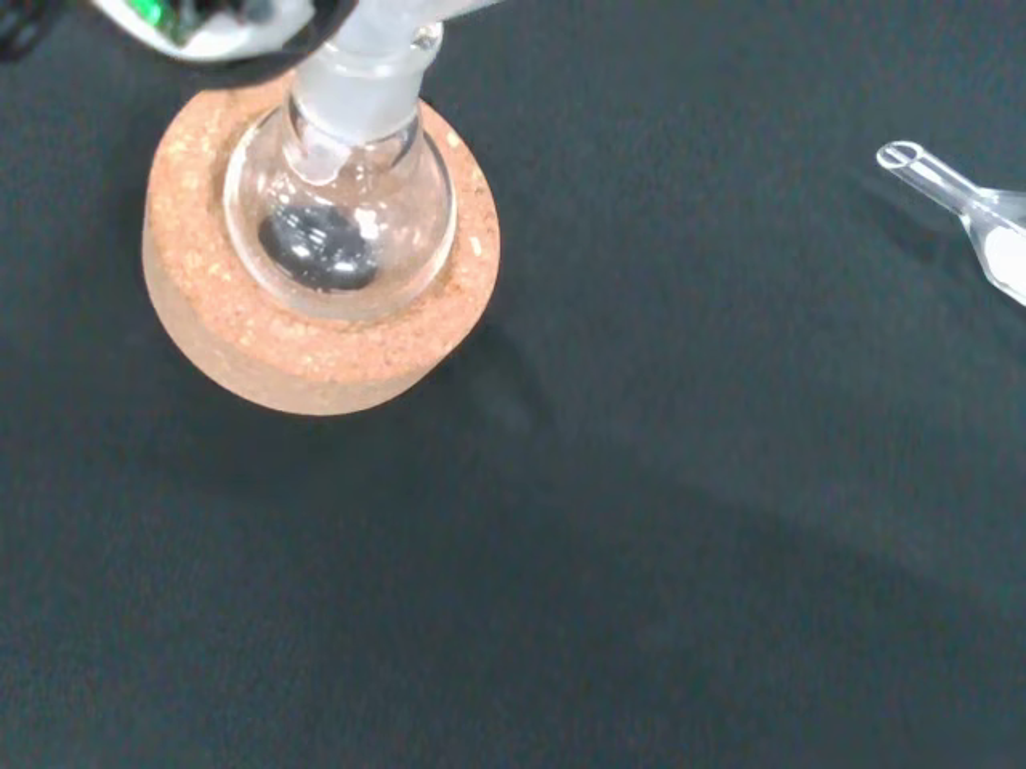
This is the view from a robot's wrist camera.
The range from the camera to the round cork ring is 20.4 centimetres.
